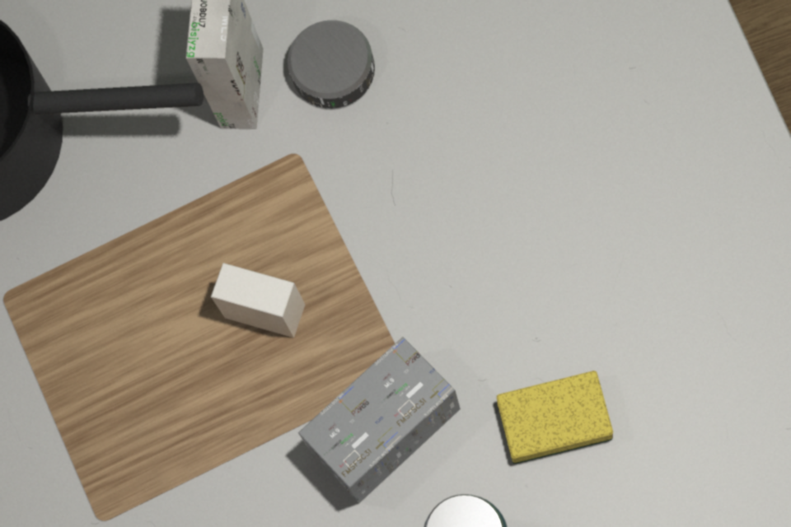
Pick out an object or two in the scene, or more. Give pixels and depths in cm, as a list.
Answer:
- can [331, 64]: 186.2 cm
- box [227, 60]: 172.8 cm

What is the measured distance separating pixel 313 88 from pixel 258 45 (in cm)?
7.8

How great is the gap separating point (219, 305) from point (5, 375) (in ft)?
0.760

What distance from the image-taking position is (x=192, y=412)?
1.803m

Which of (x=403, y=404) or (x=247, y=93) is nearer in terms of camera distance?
(x=403, y=404)

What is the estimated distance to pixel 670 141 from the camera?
6.041 ft

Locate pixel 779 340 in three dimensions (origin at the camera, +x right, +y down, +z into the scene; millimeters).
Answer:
(362, 73, 1771)

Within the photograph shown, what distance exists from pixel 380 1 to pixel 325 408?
1.482 ft

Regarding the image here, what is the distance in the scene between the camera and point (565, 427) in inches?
68.32

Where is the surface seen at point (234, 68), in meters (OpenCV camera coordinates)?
(-0.151, -0.183, 1.764)

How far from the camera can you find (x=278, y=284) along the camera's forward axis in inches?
69.07

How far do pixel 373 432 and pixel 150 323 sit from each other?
0.274 m

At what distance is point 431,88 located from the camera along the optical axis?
6.175ft

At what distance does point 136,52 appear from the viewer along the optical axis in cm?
192.6

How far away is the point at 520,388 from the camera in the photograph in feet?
5.842

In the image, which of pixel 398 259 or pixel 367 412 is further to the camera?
pixel 398 259

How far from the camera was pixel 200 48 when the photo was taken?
5.655 ft
